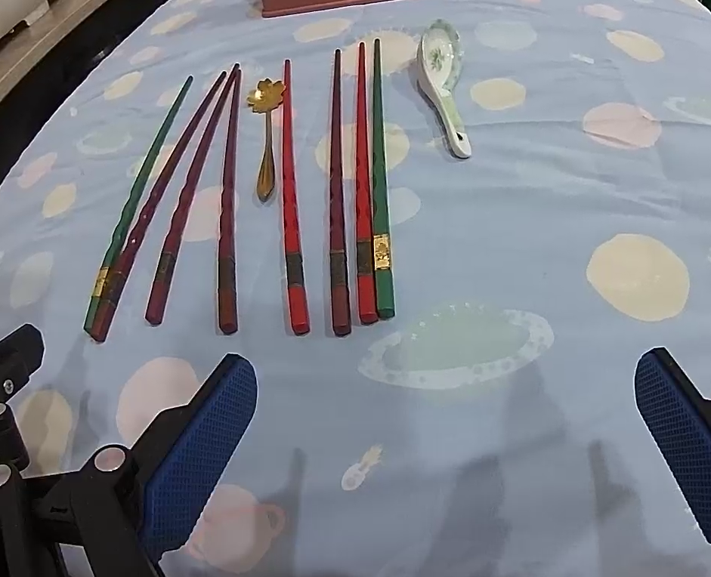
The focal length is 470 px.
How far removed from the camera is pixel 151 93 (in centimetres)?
36.3

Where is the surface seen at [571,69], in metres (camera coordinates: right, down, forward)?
(0.143, -0.148, 0.267)

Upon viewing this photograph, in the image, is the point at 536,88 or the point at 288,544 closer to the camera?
the point at 288,544

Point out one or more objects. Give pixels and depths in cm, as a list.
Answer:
- white ceramic spoon [445,83]: 27.6 cm
- gold spoon [267,129]: 28.9 cm

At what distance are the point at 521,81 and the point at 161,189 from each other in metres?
0.242

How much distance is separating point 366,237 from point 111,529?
174 mm

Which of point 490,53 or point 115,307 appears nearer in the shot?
point 115,307

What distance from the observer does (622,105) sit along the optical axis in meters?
0.238

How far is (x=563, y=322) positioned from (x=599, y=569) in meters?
0.099

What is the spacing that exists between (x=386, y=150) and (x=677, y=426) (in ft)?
0.692

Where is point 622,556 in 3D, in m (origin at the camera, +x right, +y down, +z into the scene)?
(0.083, 0.095, 0.121)

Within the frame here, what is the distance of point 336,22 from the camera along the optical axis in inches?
14.59

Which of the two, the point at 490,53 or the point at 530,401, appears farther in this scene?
the point at 490,53

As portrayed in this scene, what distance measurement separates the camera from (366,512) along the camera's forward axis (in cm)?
15.2

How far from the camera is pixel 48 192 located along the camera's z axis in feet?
1.023

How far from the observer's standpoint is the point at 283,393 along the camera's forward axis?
18.5 centimetres

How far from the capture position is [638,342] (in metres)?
0.161

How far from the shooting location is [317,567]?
5.67 inches
